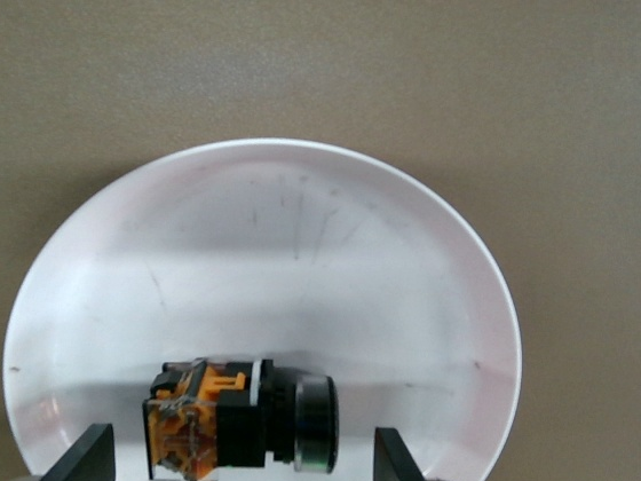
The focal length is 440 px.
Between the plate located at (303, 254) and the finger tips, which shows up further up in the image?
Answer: The plate located at (303, 254)
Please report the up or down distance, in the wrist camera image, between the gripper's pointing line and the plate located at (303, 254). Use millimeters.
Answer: 68 millimetres up
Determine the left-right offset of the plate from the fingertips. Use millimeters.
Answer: 20 millimetres to the right
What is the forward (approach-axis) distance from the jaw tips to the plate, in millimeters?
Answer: About 5 millimetres
